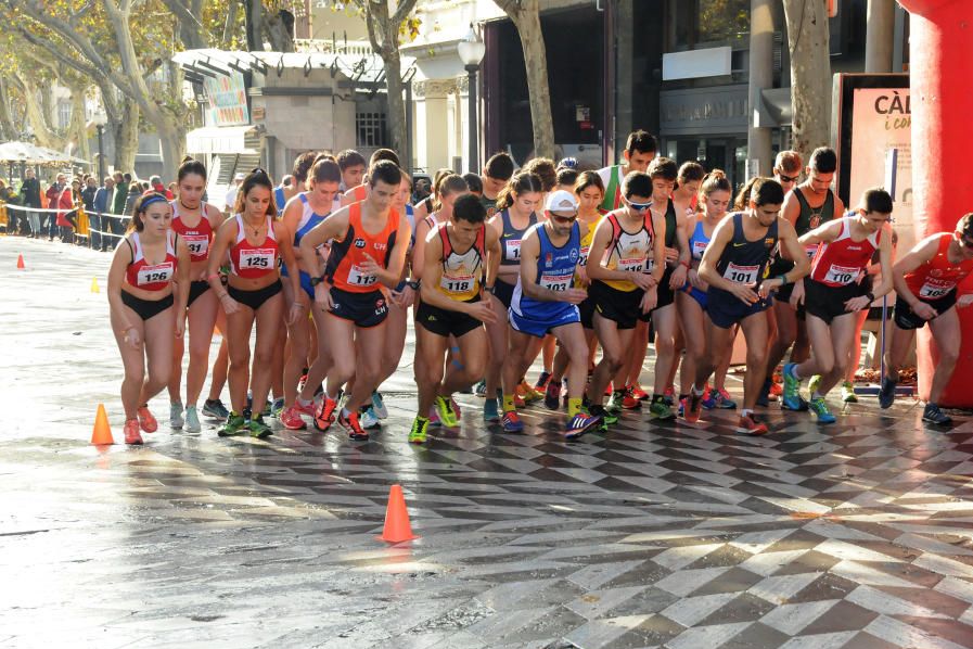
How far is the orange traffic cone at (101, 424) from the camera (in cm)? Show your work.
Endpoints: (102, 403), (101, 446)
True size ≈ 28.8 cm
Size in the image = sqrt((102 - 101)^2 + (446 - 403)^2) = 43 px
Focal length ≈ 1320 px
Depth = focal length * true size / size in the image = 1320 * 28.8 / 43 = 884.1 cm
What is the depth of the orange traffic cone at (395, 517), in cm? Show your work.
Endpoints: (391, 486), (404, 542)
True size ≈ 28.7 cm
Size in the image = sqrt((404 - 391)^2 + (542 - 486)^2) = 57 px
Depth = focal length * true size / size in the image = 1320 * 28.7 / 57 = 664.6 cm
